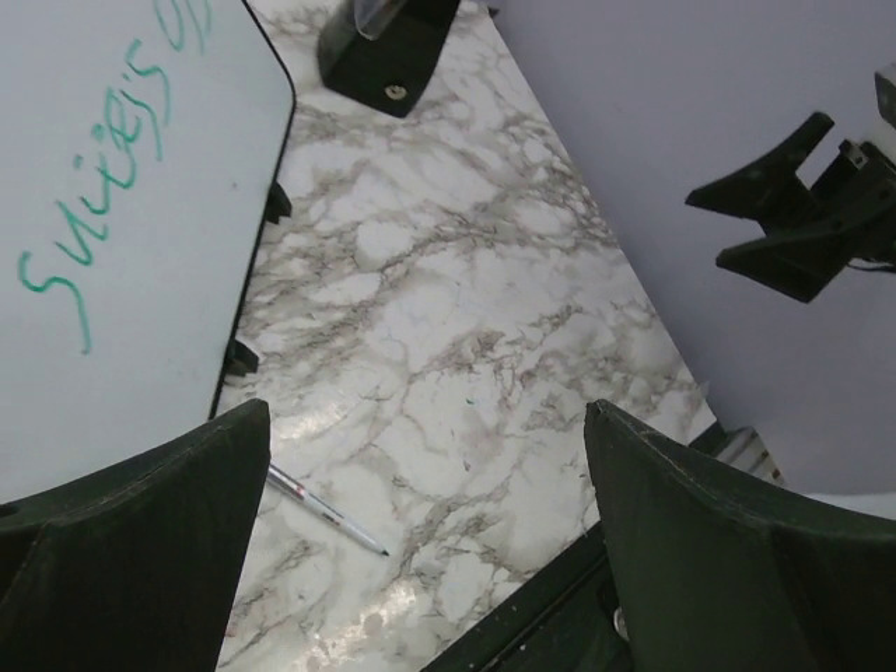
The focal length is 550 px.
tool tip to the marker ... 26.5cm
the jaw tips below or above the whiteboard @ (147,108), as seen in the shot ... below
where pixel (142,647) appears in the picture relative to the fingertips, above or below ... below
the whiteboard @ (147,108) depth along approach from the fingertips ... 23.2cm
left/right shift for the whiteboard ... 17.4cm to the left
